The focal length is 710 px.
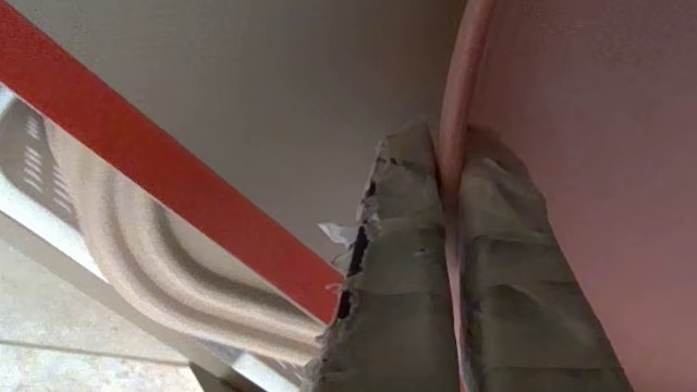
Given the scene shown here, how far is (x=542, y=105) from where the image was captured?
171 mm

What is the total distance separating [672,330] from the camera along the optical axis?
19.6cm

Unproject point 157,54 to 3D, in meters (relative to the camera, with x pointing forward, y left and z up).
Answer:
(0.144, 0.038, 0.028)

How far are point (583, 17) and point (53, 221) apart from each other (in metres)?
0.24

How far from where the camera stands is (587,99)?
0.18 m

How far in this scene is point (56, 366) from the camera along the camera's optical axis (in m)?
0.60

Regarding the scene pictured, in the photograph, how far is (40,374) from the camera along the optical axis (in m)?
0.60

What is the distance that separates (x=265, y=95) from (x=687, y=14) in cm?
11.5

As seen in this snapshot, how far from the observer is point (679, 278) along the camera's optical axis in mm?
197

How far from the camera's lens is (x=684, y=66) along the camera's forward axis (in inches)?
7.36

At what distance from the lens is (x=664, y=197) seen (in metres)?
0.19

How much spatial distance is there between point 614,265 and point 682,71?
5.6 centimetres

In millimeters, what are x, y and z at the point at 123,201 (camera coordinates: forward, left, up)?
(208, 65, -2)

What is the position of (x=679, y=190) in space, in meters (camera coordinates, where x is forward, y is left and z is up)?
(0.195, -0.094, 0.002)

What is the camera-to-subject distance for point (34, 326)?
58.8 centimetres
